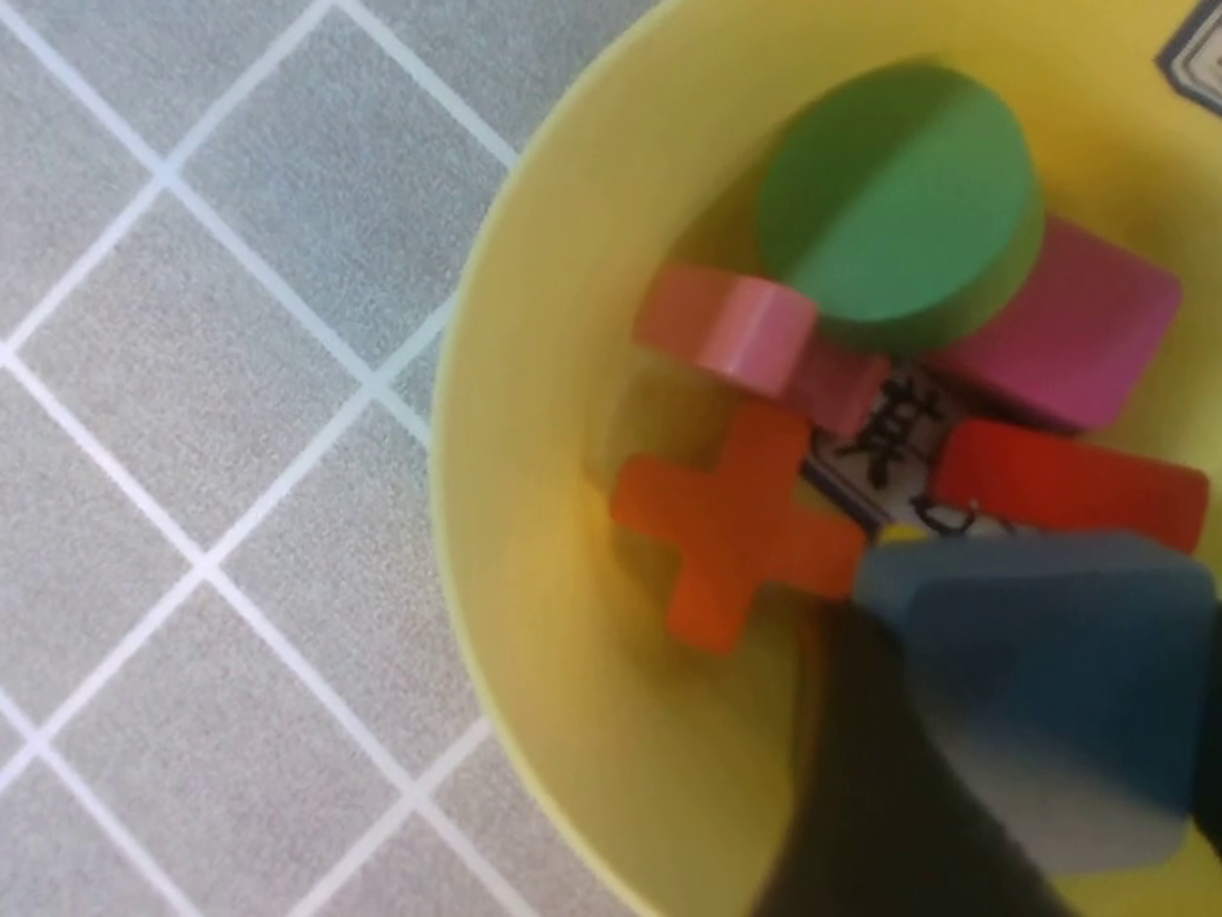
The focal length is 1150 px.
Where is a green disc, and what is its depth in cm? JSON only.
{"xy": [902, 205], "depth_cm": 14.2}
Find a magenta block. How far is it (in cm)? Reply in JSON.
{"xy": [1066, 352], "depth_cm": 14.8}
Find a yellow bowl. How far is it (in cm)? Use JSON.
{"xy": [652, 746], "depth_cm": 14.2}
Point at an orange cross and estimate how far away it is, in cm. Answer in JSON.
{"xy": [732, 520], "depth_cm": 15.2}
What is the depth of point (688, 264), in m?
0.155
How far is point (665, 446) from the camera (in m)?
0.165
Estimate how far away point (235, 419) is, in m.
0.182
